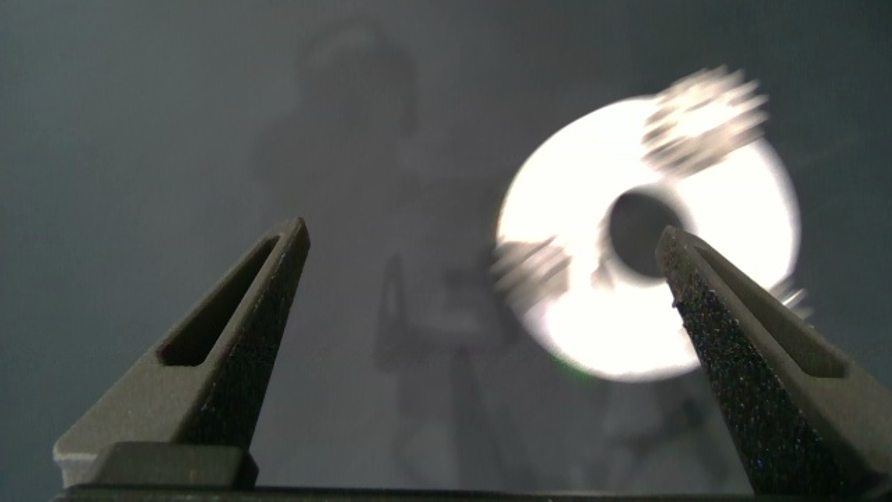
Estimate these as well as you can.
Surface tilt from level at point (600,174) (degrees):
9
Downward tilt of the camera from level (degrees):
86
